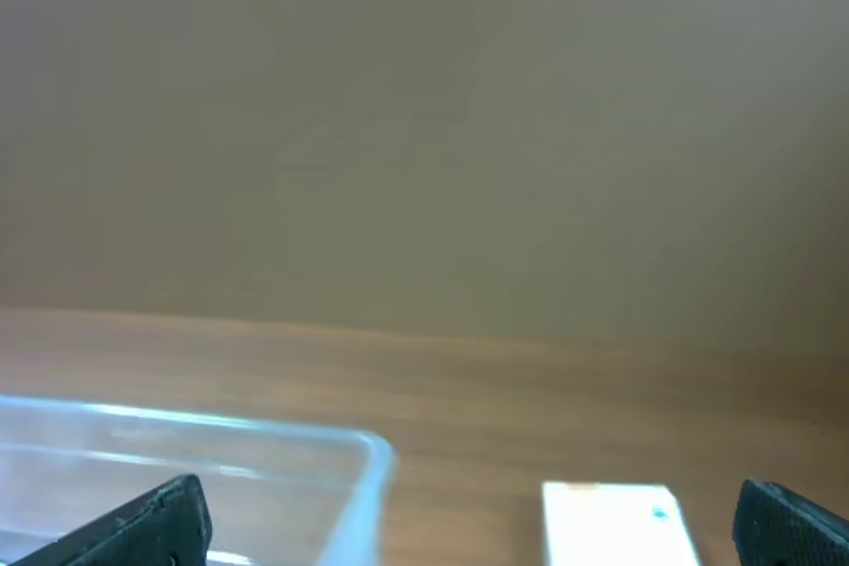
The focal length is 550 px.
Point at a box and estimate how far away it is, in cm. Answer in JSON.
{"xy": [619, 534], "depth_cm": 31.6}
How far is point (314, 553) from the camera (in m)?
0.35
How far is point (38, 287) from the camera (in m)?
0.69
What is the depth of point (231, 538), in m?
0.35
